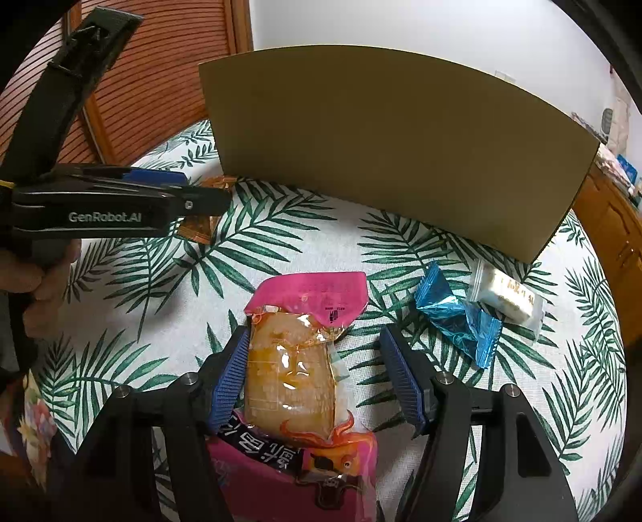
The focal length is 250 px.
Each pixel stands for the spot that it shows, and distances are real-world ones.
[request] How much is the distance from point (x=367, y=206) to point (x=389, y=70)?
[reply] 4.3 inches.
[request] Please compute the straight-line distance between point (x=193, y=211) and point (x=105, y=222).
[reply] 2.3 inches.
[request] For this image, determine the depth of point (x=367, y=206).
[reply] 7.5 inches.
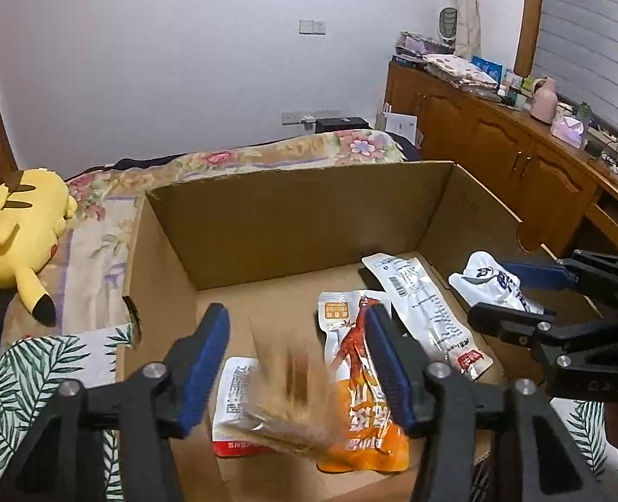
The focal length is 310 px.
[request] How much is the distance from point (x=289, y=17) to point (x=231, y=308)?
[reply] 69.0 inches.
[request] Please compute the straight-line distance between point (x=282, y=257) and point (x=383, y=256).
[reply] 4.4 inches.
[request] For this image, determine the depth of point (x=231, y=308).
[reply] 11.5 inches.
